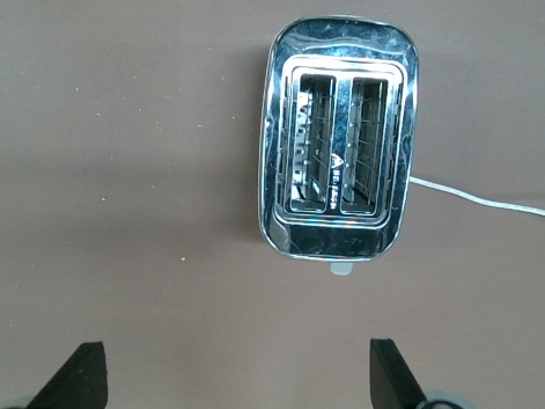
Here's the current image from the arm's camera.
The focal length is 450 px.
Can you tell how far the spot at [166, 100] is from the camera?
The camera is 60.6 cm from the spot at [166, 100].
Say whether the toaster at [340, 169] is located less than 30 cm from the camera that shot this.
Nope.
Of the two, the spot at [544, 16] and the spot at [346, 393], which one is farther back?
The spot at [346, 393] is the more distant one.
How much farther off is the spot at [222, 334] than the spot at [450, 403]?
It's 56.9 cm deeper.
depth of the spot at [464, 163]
About 63.2 cm from the camera.
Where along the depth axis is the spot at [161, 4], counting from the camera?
About 57.9 cm from the camera.
